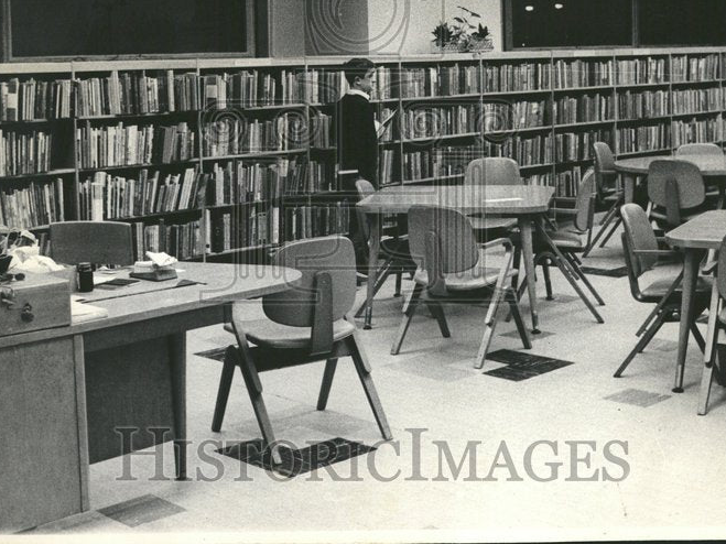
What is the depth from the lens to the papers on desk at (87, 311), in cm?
384.0
